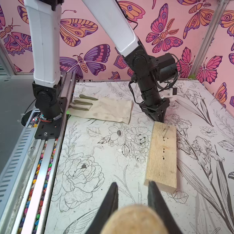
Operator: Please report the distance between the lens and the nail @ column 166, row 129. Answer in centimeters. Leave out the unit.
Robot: 46.0
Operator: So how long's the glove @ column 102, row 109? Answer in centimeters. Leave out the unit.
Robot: 25.7
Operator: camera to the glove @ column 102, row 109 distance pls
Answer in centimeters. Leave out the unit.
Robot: 54.5
